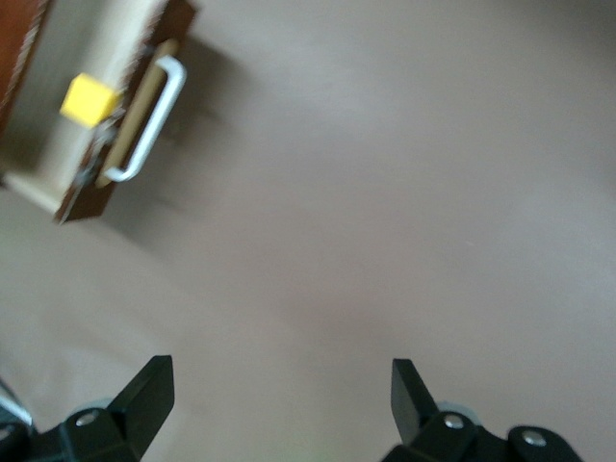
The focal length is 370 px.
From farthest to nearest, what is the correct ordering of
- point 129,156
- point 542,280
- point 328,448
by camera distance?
1. point 328,448
2. point 542,280
3. point 129,156

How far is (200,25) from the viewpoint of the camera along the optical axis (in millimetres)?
601

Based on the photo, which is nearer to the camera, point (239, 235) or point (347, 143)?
point (347, 143)

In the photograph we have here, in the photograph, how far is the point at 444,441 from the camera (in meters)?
0.097

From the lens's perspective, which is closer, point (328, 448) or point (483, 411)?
point (483, 411)

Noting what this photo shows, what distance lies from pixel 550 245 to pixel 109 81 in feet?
2.245

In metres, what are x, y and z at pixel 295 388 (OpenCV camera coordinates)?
(-0.026, 0.275, 0.656)

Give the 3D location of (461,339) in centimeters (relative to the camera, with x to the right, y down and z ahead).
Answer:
(24.7, 17.5, 60.6)

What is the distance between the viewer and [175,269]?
659 mm

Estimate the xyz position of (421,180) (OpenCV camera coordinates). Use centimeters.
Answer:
(17.4, -8.2, 58.4)

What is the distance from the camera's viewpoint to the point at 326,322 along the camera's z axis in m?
0.633

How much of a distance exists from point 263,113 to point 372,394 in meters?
0.508

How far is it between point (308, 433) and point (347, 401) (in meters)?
0.097

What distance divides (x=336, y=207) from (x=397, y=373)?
1.559 ft

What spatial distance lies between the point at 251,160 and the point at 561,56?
489 mm

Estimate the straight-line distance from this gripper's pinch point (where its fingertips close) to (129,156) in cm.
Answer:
44.7

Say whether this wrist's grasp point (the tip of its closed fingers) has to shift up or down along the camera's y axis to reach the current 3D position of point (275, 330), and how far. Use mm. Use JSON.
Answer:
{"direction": "down", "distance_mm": 111}

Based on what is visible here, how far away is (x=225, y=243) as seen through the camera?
0.641m

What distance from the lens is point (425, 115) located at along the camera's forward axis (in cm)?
57.2

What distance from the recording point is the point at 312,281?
0.628m

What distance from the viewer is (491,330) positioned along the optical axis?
59.8 centimetres

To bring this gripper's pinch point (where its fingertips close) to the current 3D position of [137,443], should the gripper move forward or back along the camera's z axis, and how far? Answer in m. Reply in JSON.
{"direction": "back", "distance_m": 0.041}

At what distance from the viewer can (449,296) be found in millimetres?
600

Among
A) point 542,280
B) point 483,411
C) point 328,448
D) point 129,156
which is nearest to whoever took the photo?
point 129,156

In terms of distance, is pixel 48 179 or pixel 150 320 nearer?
pixel 48 179

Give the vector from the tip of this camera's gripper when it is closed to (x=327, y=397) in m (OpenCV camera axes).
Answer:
(0.041, 0.230, 0.486)

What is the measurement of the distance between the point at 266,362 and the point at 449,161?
1.501 ft
